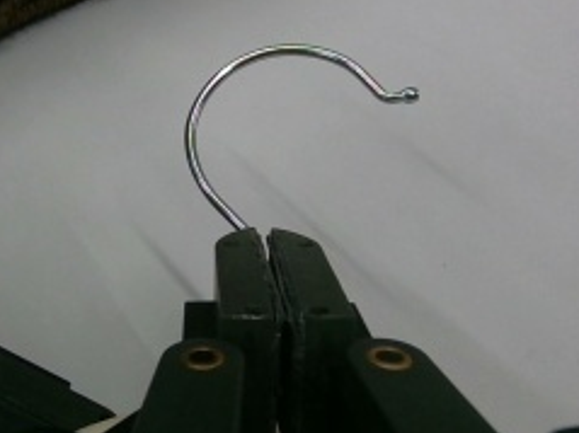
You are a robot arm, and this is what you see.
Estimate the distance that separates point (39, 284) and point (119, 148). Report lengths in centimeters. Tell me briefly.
Close to 5.5 cm.
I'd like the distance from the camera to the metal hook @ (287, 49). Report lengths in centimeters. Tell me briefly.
About 20.8 cm from the camera.
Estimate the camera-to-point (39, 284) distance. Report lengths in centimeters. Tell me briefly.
About 14.5 cm from the camera.
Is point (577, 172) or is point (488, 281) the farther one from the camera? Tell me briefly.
I'd go with point (577, 172).
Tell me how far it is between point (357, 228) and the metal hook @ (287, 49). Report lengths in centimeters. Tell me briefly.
Around 8.4 cm.
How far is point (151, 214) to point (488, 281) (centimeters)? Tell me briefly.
Around 10.1 cm.
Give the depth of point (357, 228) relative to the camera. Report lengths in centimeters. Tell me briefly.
Its depth is about 16.4 cm.
